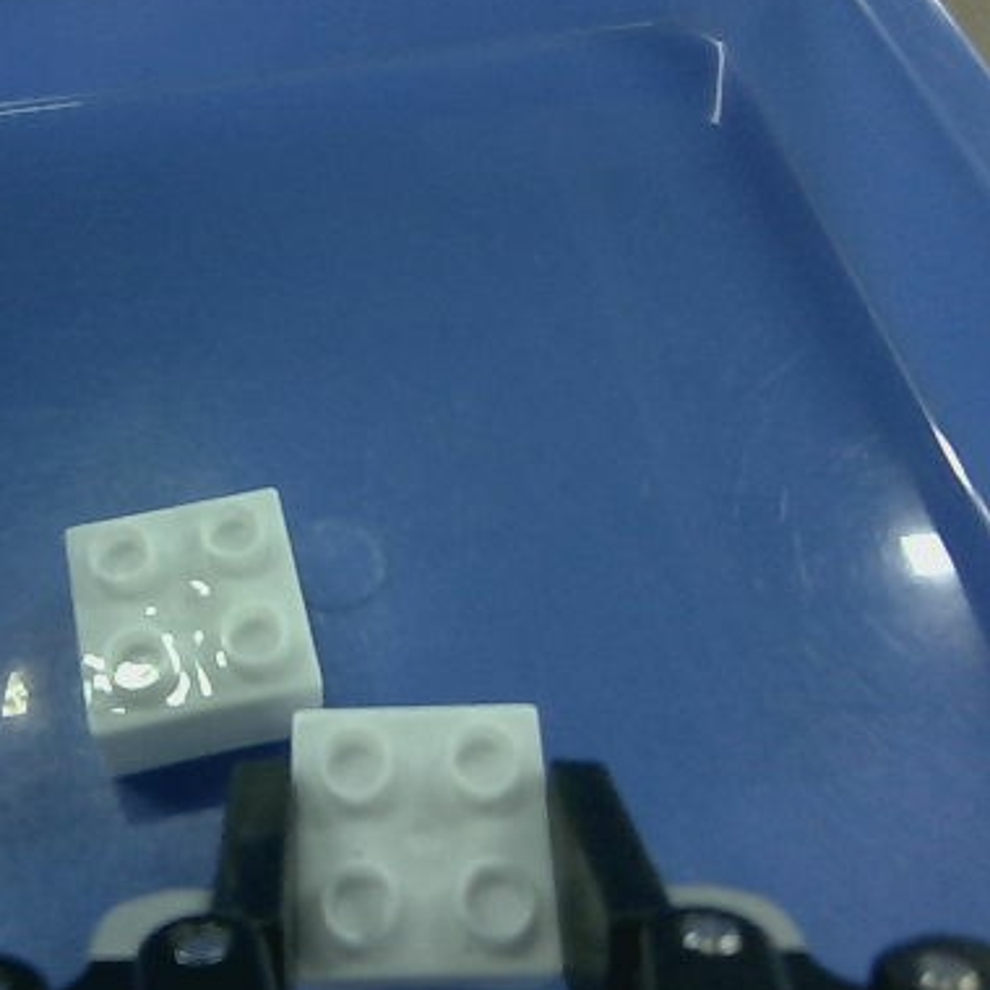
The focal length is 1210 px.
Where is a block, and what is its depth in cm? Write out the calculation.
Pixel: (196, 642)
Endpoints: (166, 508), (215, 751)
Size in the image = √((215 − 166)² + (751 − 508)²) = 248 px
Actual size ≈ 3.6 cm
Distance from the camera = focal length × actual size / size in the image = 1210 × 3.6 / 248 = 17.6 cm
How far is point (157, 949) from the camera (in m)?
0.112
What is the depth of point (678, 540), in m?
0.201
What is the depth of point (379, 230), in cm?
23.7
